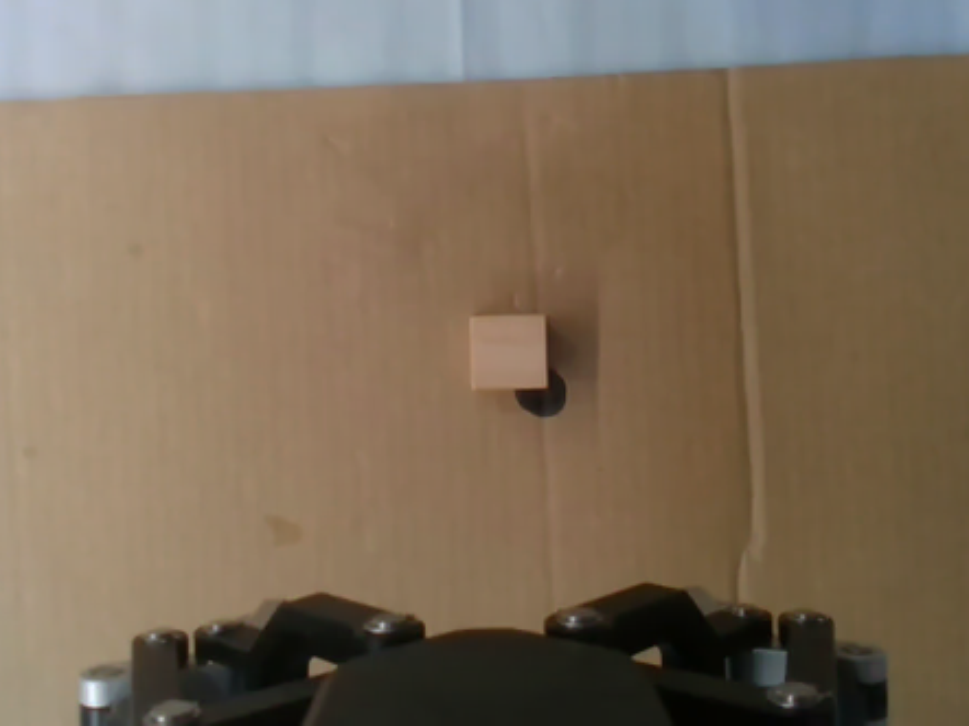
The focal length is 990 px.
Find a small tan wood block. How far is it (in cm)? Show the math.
Position in the image: (507, 334)
Opposite edges: (507, 317), (510, 390)
Size in pixels = sqrt((510 - 507)**2 + (390 - 317)**2) = 73 px
Real size ~ 2.8 cm
Distance from the camera = focal length * real size / size in pixels = 990 * 2.8 / 73 = 38.0 cm
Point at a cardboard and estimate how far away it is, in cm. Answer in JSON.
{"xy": [147, 422], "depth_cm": 41.1}
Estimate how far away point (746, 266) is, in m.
0.417
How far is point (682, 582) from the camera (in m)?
0.415
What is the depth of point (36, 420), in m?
0.410
